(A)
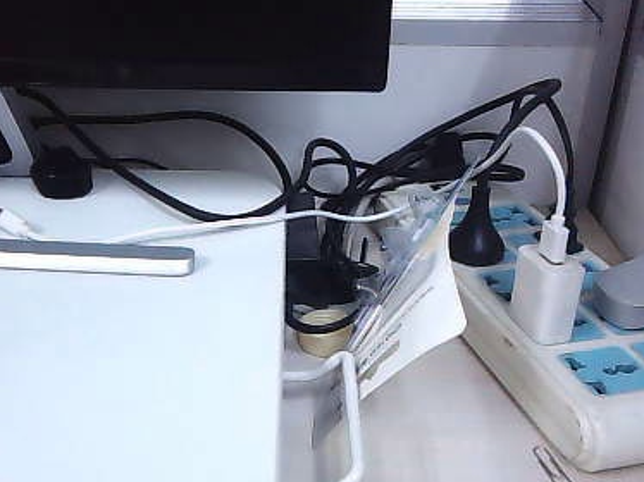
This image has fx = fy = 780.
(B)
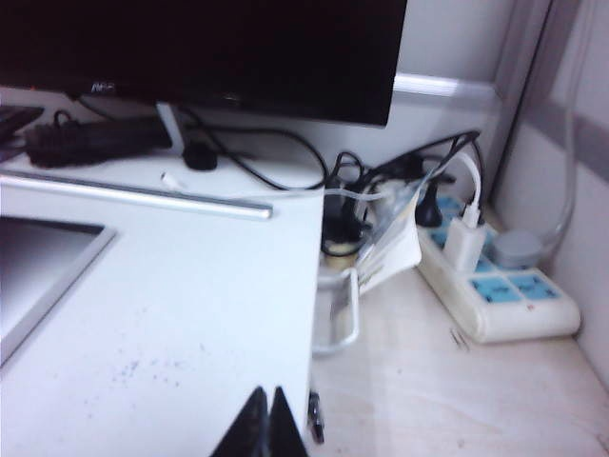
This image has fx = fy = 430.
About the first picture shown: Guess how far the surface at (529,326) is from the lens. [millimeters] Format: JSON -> {"estimate_mm": 405}
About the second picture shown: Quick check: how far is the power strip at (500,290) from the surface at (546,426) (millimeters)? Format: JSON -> {"estimate_mm": 113}
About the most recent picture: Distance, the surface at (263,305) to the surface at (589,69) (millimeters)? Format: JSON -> {"estimate_mm": 387}
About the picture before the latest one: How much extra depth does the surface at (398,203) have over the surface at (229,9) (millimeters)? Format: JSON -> {"estimate_mm": 140}
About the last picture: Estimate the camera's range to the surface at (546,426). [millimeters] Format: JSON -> {"estimate_mm": 299}
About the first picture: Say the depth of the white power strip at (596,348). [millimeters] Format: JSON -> {"estimate_mm": 401}
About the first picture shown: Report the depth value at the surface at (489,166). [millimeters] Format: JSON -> {"estimate_mm": 509}
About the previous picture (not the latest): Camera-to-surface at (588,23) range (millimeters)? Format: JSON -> {"estimate_mm": 585}
